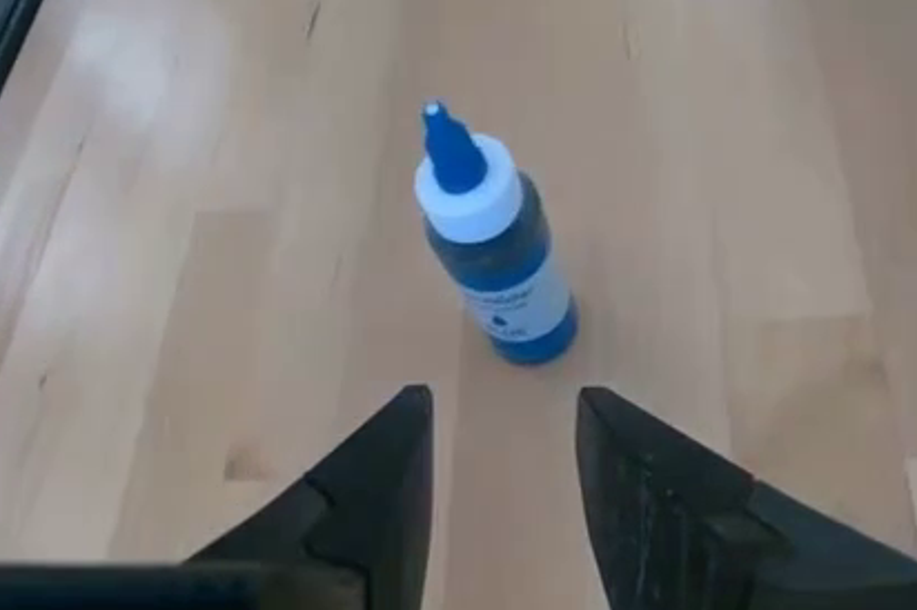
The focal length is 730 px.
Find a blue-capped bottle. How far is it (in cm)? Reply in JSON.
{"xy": [490, 239], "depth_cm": 19.8}
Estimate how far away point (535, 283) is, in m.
0.221
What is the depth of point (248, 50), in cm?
40.0
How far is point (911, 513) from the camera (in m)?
0.206
